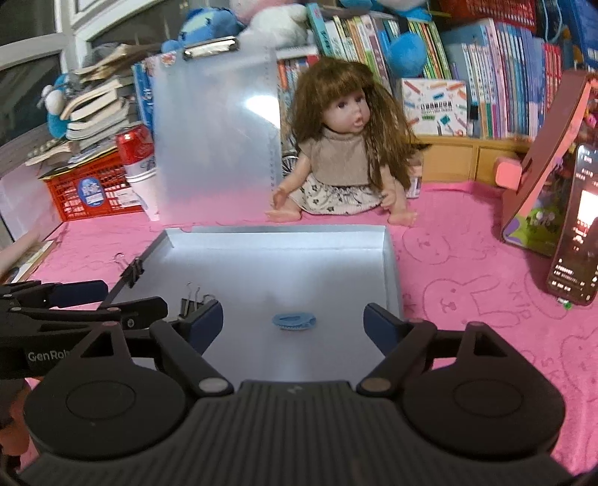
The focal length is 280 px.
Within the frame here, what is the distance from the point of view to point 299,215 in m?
0.399

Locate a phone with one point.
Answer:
(576, 224)

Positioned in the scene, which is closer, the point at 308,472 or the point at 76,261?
the point at 308,472

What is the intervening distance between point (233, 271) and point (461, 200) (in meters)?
0.365

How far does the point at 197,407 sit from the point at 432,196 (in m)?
0.454

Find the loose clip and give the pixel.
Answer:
[193,303]

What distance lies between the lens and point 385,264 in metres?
0.292

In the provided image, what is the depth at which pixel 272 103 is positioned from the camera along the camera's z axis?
400 mm

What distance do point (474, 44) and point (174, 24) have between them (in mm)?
700

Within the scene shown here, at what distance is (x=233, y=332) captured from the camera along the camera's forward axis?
24.7 cm

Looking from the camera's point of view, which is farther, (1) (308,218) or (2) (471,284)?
(1) (308,218)

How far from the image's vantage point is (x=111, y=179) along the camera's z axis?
0.502 metres

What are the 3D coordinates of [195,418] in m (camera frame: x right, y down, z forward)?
(-0.020, 0.035, 0.044)

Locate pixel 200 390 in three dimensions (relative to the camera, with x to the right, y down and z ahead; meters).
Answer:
(-0.022, 0.034, 0.053)

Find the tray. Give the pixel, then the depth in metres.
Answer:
(392, 262), 0.258 metres

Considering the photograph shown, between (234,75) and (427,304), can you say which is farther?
(234,75)

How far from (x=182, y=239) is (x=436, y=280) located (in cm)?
32.7

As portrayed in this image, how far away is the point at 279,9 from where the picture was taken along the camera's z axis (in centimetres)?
38.6

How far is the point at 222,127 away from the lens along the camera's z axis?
1.362ft

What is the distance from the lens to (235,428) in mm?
42
